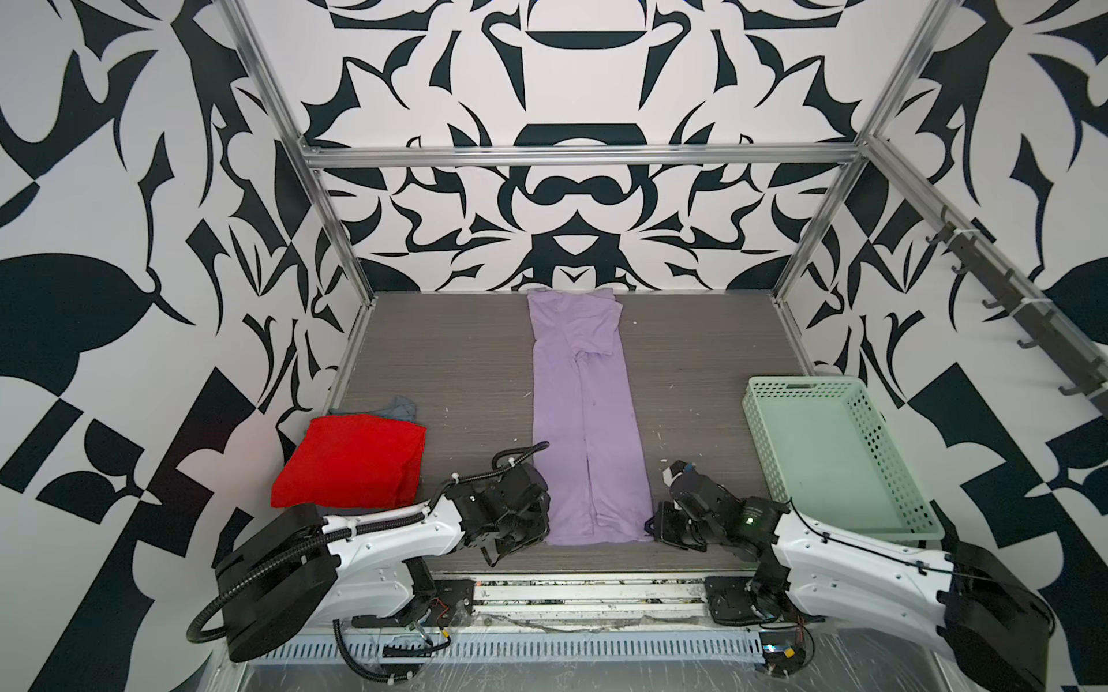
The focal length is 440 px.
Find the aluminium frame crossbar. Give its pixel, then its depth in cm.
(831, 152), 98.2 cm
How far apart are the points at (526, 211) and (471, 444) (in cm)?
57.4
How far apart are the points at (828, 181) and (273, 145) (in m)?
1.221
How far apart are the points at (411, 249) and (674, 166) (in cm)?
69.8
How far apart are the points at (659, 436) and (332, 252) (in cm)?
91.8
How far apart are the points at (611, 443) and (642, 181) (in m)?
0.615
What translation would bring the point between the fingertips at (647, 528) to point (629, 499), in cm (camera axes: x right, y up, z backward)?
-3.0, 4.3, -3.4
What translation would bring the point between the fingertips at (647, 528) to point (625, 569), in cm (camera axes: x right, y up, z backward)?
-4.8, -5.7, 4.0
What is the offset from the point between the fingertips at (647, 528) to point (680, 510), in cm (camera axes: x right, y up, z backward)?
4.2, 6.4, 7.4
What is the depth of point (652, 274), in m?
1.246
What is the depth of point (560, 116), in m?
0.910
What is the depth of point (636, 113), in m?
0.901
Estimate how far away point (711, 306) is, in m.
1.256
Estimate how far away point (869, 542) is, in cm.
51.6
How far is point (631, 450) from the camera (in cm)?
94.5
